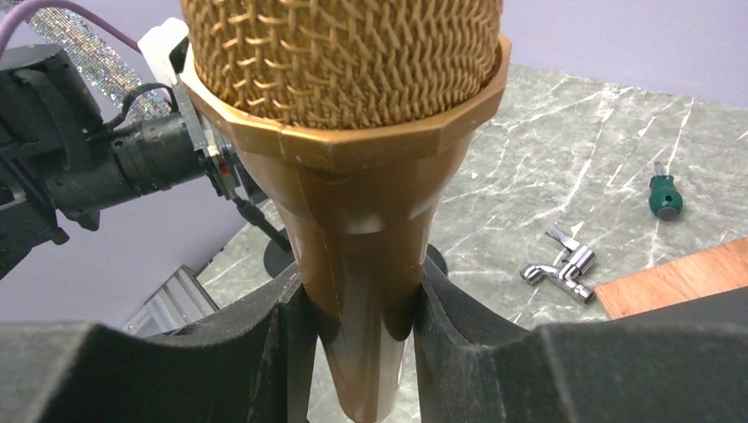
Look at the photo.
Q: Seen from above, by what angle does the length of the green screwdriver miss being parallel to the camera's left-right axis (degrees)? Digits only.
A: 74
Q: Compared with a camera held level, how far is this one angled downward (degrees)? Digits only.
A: 49
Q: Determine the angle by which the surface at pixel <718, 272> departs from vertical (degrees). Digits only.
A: 88
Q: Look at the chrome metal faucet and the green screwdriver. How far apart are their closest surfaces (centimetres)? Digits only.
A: 9.7
